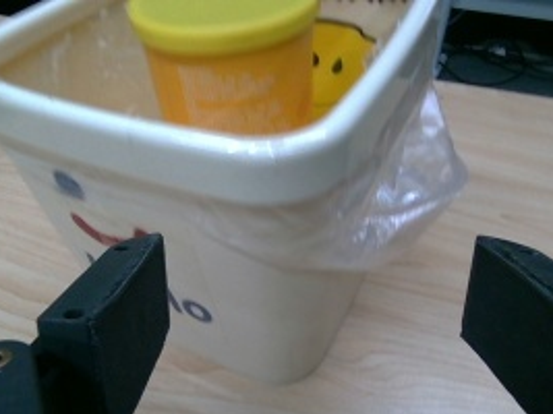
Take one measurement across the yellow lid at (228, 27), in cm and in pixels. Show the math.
Physical span ~ 5.7 cm
Edges: (135, 27), (305, 27)
Apparent span = 305 - 135 = 170 px
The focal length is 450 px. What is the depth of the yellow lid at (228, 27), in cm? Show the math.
Distance = focal length * physical span / apparent span = 450 * 5.7 / 170 = 15.1 cm
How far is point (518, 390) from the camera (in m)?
0.084
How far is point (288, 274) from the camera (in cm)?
15.9
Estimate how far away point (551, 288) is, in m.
0.076
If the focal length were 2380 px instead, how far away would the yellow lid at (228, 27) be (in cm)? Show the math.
Distance = focal length * physical span / apparent span = 2380 * 5.7 / 170 = 79.8 cm
